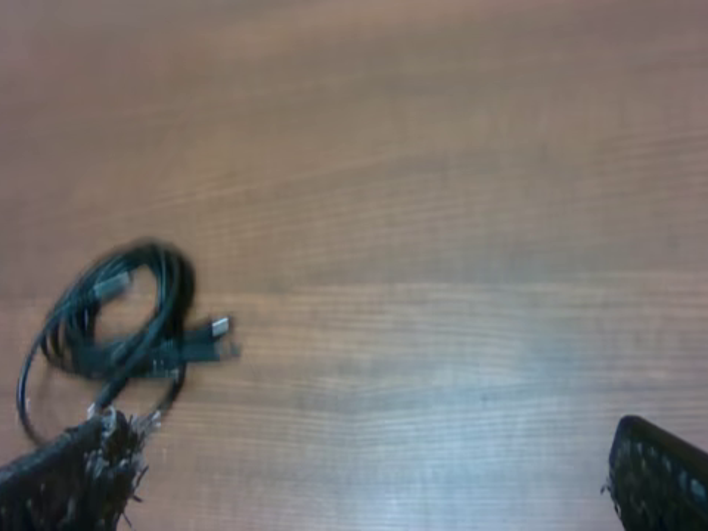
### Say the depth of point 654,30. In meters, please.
0.400 m

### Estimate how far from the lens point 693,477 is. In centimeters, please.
6.8 cm

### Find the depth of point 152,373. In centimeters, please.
35.6 cm

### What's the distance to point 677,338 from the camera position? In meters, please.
0.279 m

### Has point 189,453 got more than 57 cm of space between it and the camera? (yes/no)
no

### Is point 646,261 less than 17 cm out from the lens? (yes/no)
no

